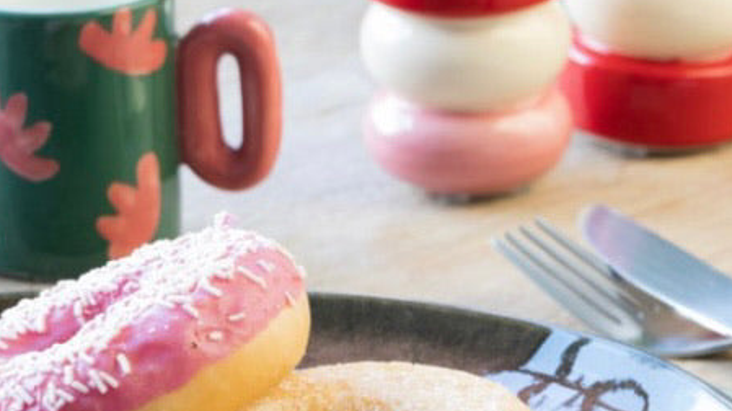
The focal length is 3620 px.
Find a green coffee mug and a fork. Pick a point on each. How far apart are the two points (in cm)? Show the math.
Green coffee mug: at (87, 106), depth: about 85.7 cm
Fork: at (605, 296), depth: about 85.3 cm
Gap in the image plane: about 13.0 cm
Depth gap = 85.7 - 85.3 = 0.4 cm
Total distance = sqrt(gap in the image plane^2 + depth gap^2) = sqrt(13.0^2 + 0.4^2) = 13.0 cm
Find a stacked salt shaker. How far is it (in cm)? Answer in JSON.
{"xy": [465, 31], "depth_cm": 90.4}
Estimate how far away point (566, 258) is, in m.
0.870
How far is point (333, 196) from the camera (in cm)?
92.0
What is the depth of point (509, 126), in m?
0.910
